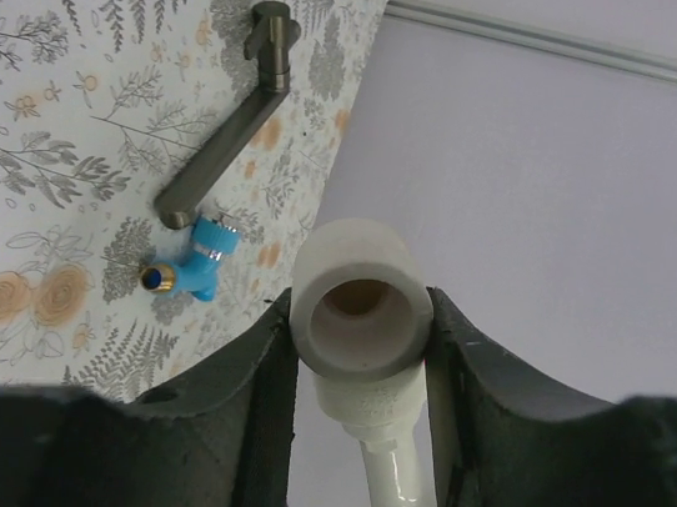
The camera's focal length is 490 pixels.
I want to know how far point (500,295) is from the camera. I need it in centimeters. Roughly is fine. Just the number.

79

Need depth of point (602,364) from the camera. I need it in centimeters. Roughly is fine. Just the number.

75

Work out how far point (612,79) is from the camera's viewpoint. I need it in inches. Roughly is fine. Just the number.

31

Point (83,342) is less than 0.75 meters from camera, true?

Yep

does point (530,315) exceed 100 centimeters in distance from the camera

Nope

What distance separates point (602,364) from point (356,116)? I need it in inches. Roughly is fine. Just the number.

23

